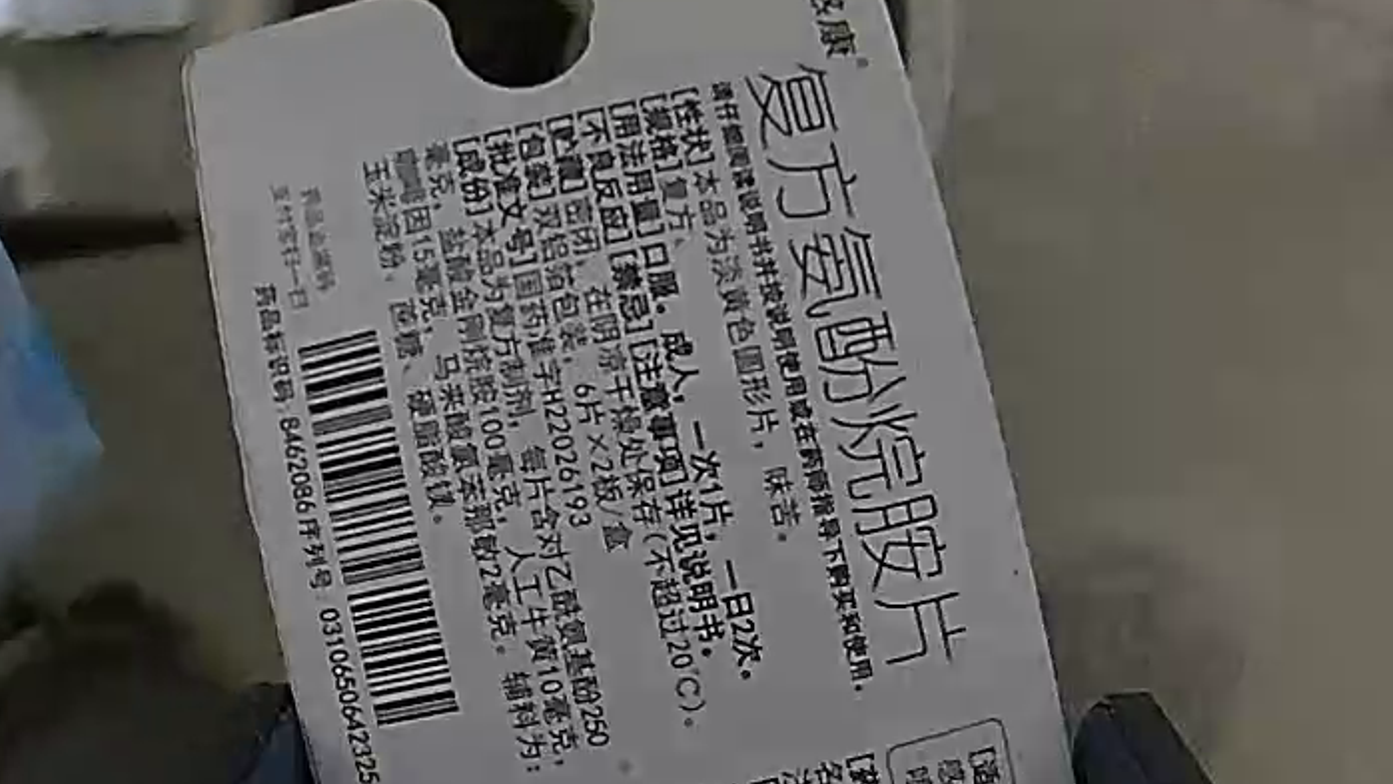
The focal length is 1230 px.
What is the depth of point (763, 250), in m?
0.116
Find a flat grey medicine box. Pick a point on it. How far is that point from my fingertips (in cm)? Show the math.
Where the fingertips would meet: at (710, 705), depth ≈ 12.9 cm
Flat grey medicine box: at (627, 427), depth ≈ 11.4 cm
Forward = object depth − fingertip depth = 11.4 − 12.9 = -1.5 cm
Right of the fingertips ≈ -0.8 cm
Down from the fingertips ≈ -3.1 cm
Total distance = √(forward² + right² + down²) = √((-1.5)² + (-0.8)² + (-3.1)²) = 3.5 cm
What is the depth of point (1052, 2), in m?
0.575
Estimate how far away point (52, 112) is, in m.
0.714
